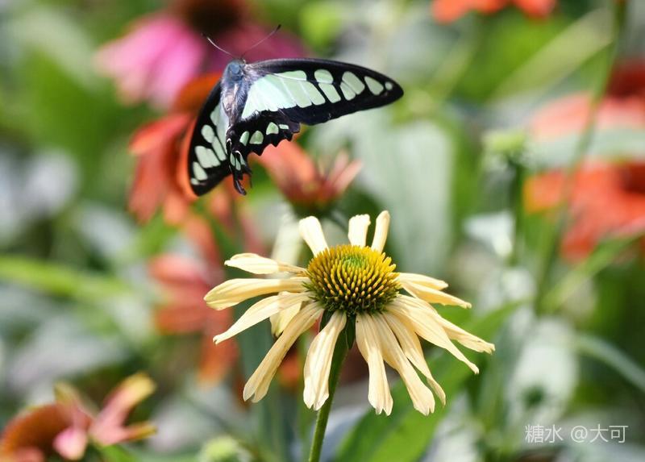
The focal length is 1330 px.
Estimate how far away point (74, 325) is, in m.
0.665
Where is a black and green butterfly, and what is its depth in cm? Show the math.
Position in the image: (273, 110)
Edge pixels: (189, 147), (372, 70)
Apparent span = sqrt((372 - 189)**2 + (147 - 70)**2) = 199 px
Real span ~ 6.2 cm
Depth = focal length * real span / apparent span = 1330 * 6.2 / 199 = 41.4 cm
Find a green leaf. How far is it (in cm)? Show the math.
Position in the image: (408, 420)
Edge pixels: (361, 460), (518, 302)
Apparent span = sqrt((518 - 361)**2 + (460 - 302)**2) = 223 px
Real span ~ 7.1 cm
Depth = focal length * real span / apparent span = 1330 * 7.1 / 223 = 42.3 cm
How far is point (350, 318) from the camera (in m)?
0.391
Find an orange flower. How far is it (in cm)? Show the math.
Position in the image: (167, 157)
Edge pixels: (146, 220), (191, 81)
Apparent span = sqrt((191 - 146)**2 + (220 - 81)**2) = 146 px
Real span ~ 5.7 cm
Depth = focal length * real span / apparent span = 1330 * 5.7 / 146 = 51.9 cm
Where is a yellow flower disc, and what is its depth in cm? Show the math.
Position in the image: (352, 279)
Edge pixels: (307, 273), (399, 285)
Apparent span = sqrt((399 - 307)**2 + (285 - 273)**2) = 93 px
Real span ~ 2.7 cm
Depth = focal length * real span / apparent span = 1330 * 2.7 / 93 = 38.6 cm
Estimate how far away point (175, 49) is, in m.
0.687
